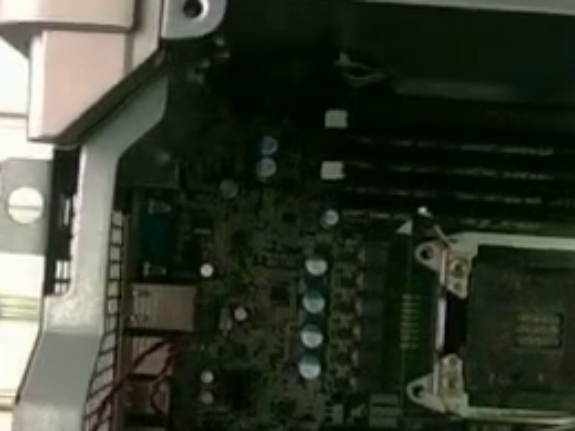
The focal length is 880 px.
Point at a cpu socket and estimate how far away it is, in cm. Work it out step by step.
Position in the image: (545, 321)
Edges: (532, 415), (541, 238)
Size in the image = sqrt((541 - 532)**2 + (415 - 238)**2) = 177 px
Physical size ~ 7.2 cm
Depth = focal length * physical size / size in the image = 880 * 7.2 / 177 = 35.8 cm
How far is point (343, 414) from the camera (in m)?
0.356
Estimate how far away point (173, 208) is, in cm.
35.6
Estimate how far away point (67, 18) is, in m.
0.206
